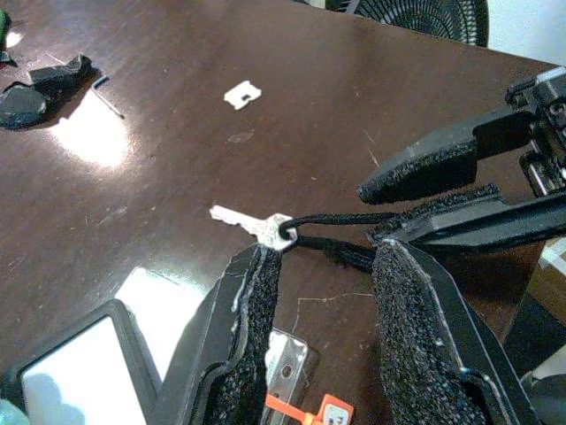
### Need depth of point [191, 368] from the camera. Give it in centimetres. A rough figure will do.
Around 6 centimetres.

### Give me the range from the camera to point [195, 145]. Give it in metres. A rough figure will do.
Its depth is about 0.23 metres.

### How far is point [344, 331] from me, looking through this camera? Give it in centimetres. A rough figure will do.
Roughly 16 centimetres.

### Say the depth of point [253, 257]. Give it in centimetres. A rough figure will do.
It's about 9 centimetres away.

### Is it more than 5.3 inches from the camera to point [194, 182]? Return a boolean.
True

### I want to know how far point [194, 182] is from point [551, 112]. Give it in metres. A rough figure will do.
0.17 metres

